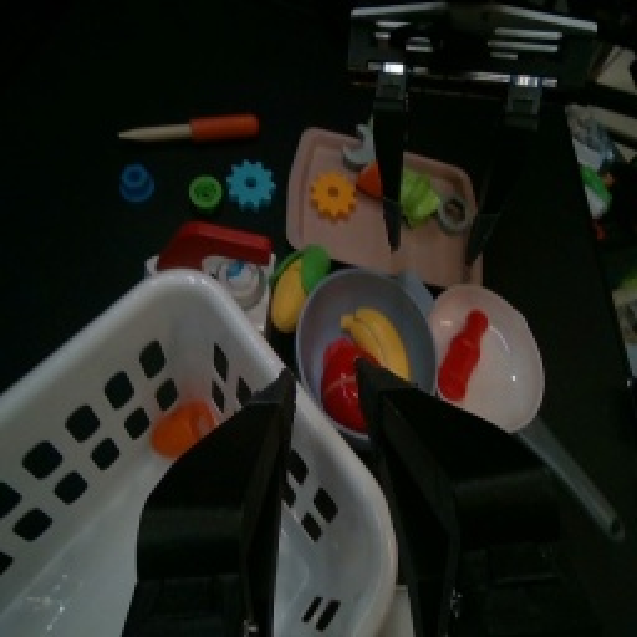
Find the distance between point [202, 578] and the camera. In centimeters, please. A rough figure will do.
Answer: Approx. 7 cm
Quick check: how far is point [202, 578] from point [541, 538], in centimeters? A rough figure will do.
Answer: Approx. 6 cm
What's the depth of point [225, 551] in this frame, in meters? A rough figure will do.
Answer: Approx. 0.07 m
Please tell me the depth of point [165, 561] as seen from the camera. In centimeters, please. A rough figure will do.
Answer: Approx. 7 cm
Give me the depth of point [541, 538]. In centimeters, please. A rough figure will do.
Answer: Approx. 7 cm
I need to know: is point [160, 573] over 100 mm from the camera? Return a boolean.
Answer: False
